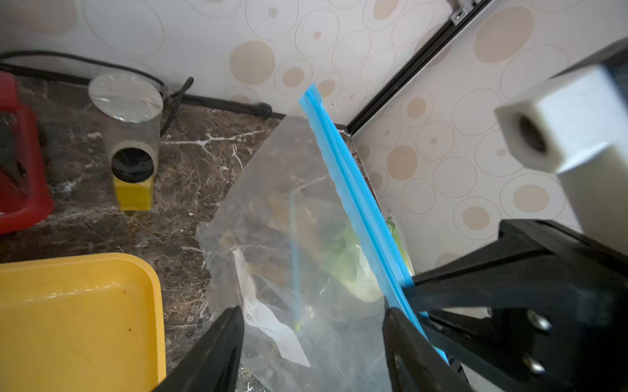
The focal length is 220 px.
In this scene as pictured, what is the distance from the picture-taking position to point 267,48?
485 millimetres

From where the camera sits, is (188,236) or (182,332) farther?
(188,236)

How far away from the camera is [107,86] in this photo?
25.2 centimetres

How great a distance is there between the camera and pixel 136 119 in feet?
0.842

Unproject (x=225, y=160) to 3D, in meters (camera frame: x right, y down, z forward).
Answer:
(-0.185, -0.070, 0.472)

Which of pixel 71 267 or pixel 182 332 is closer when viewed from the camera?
pixel 71 267

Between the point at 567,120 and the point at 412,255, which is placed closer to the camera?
the point at 567,120

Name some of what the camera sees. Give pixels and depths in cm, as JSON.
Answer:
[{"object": "small yellow bottle", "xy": [132, 184], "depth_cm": 28.3}, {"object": "metal lid", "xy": [127, 111], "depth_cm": 25.3}]

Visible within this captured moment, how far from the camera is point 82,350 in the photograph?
26.0 cm

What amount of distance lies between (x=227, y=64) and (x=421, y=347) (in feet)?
1.864

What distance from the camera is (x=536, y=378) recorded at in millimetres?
98

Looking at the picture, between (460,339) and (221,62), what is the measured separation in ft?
1.868

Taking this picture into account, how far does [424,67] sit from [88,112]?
0.792 metres

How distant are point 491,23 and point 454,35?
0.076 m

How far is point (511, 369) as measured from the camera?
106 mm

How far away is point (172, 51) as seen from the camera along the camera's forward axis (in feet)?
1.403

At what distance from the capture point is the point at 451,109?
0.596 m

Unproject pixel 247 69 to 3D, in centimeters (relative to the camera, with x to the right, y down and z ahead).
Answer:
(-14.8, -27.6, 51.3)
